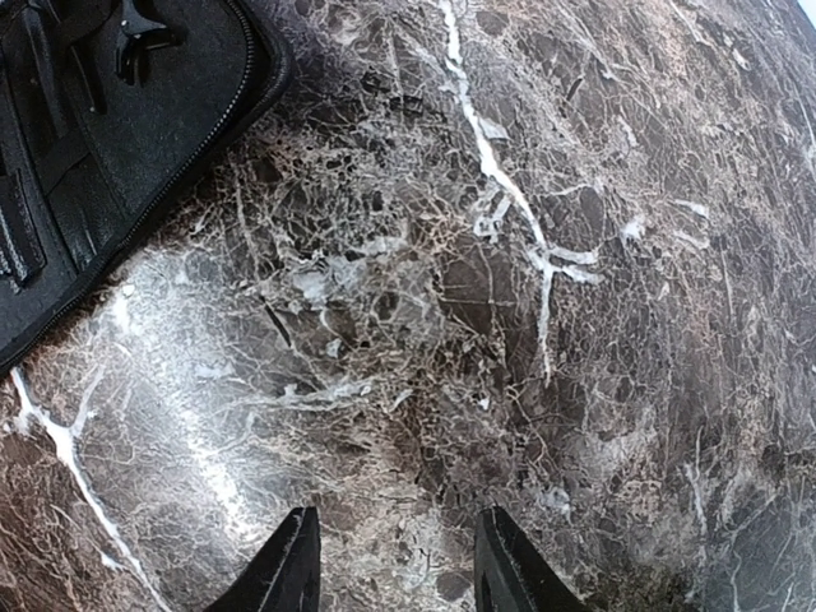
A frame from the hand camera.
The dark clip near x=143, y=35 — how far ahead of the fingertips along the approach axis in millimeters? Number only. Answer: 89
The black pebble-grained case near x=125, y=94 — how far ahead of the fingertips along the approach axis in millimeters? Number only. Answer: 96
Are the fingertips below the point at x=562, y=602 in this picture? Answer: no
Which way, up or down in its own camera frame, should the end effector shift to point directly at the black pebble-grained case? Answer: up
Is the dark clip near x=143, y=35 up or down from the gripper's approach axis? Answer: up
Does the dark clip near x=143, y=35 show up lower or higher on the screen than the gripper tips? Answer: higher
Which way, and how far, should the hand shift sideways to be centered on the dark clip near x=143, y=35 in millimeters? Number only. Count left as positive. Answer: +93
